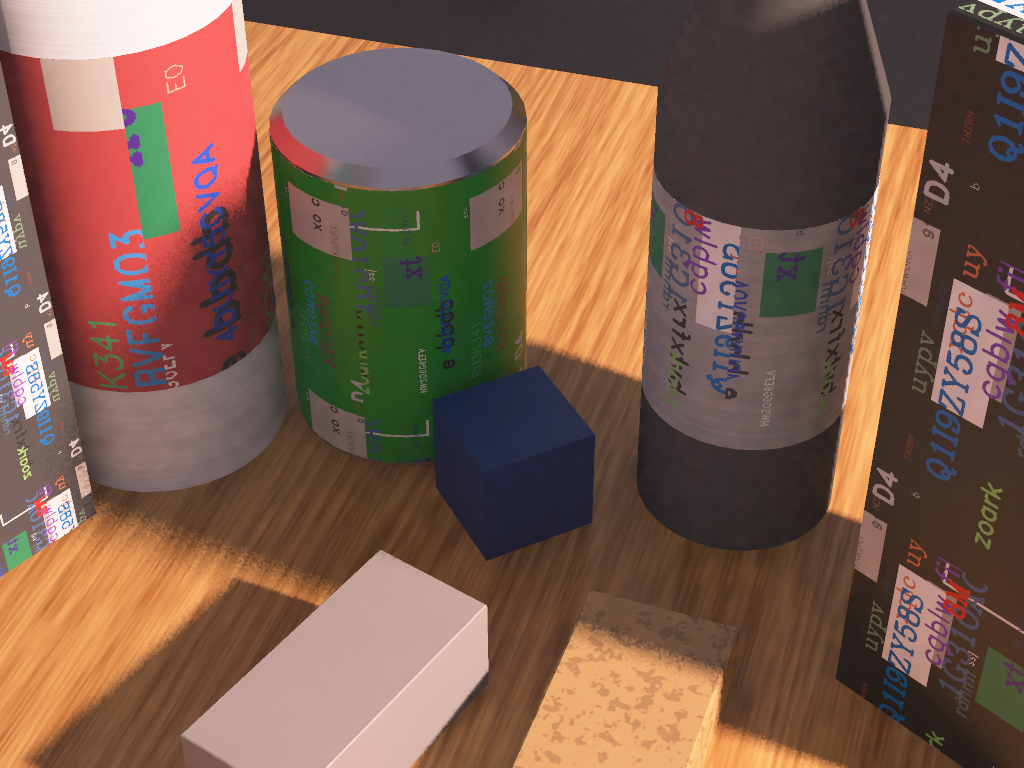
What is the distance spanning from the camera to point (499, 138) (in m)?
0.499

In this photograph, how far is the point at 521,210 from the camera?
0.522 metres

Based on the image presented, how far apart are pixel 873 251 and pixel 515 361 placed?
163 mm

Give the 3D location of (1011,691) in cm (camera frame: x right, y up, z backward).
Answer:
(12.2, -7.5, -43.8)

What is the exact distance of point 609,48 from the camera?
2045mm

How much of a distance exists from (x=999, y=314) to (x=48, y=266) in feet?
0.858

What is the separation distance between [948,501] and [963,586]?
0.079 ft

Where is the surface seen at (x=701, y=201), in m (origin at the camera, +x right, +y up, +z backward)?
(0.048, 0.047, -0.457)

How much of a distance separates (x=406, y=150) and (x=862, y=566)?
0.167 metres

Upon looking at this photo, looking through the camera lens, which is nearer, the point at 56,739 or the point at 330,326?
the point at 56,739

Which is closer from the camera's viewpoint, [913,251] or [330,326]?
[913,251]

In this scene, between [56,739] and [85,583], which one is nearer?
[56,739]

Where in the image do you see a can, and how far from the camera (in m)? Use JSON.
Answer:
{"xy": [400, 241], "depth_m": 0.497}

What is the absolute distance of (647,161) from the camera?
0.690 metres

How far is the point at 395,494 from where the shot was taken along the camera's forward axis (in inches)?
21.54

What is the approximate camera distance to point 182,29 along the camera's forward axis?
1.507 ft

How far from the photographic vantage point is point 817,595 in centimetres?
51.4

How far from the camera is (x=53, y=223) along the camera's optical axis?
0.488 meters
